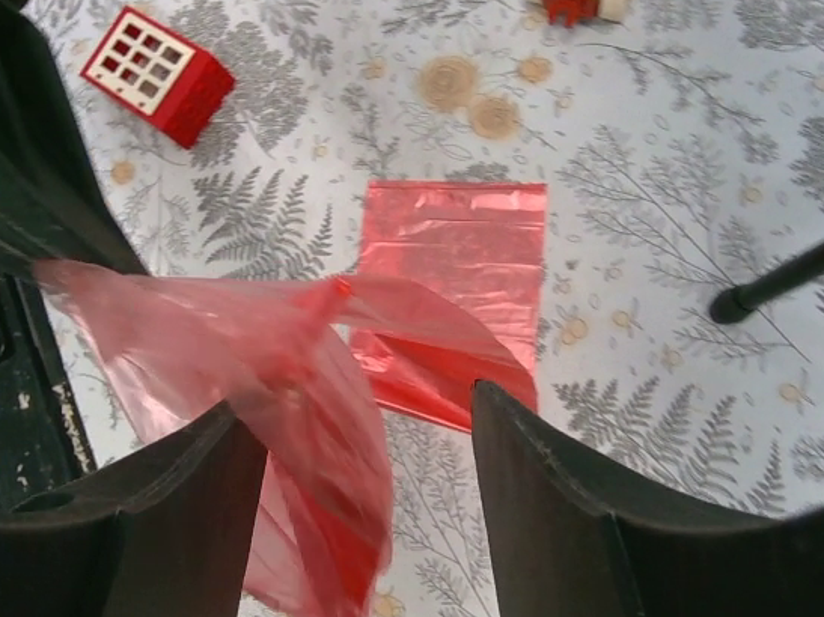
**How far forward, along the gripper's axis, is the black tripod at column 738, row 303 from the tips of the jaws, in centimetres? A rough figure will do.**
Roughly 11 cm.

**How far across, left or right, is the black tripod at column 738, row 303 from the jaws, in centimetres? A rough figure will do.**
Right: 18 cm.

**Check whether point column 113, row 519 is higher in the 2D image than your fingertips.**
No.

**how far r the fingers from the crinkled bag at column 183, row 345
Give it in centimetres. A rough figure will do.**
Roughly 5 cm.

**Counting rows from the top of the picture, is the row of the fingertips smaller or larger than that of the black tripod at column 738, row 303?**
Larger.

